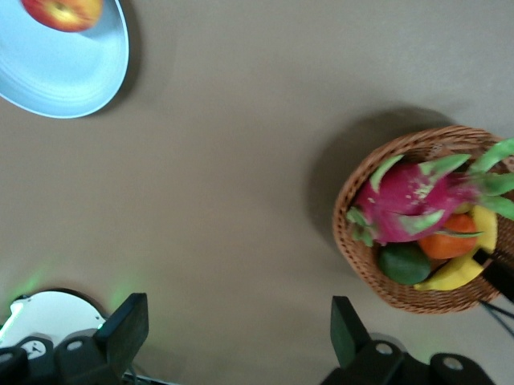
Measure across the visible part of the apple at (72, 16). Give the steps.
True span ≈ 5.8 cm
Opposite edges: (31, 16), (99, 16)
Apparent span = 99 - 31 = 68 px
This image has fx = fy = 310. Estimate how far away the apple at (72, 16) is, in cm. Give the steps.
Depth = focal length × true span / apparent span = 310 × 5.8 / 68 = 26.4 cm
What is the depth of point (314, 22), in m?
0.343
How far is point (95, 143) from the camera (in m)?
0.419
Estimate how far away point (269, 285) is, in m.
0.560
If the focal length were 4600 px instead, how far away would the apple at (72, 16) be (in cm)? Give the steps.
Depth = focal length × true span / apparent span = 4600 × 5.8 / 68 = 392.4 cm
